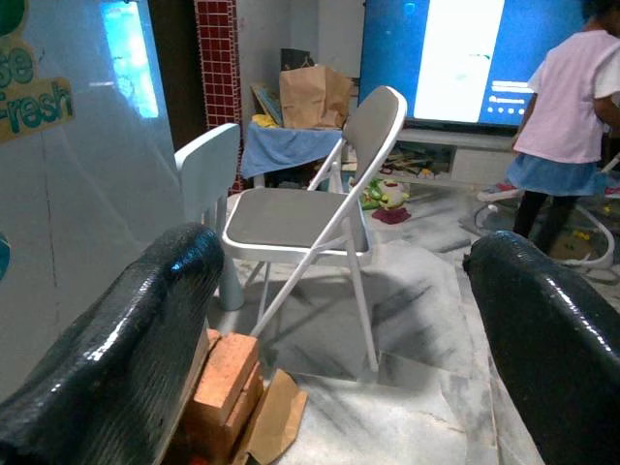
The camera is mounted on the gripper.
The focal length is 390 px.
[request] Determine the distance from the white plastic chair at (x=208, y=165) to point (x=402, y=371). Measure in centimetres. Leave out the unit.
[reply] 77.3
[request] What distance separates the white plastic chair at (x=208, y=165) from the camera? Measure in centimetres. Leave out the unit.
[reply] 96.2
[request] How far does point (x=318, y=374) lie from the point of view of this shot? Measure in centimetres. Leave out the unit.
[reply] 109.1
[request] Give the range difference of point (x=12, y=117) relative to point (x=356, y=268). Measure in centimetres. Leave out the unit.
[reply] -57.6
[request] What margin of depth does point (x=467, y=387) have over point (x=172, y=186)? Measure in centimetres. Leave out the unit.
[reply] 36.5
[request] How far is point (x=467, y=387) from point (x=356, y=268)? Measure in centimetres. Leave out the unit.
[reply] 48.6
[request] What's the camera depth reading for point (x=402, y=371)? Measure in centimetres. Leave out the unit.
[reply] 110.9
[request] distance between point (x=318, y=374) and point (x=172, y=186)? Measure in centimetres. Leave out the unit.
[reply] 67.5
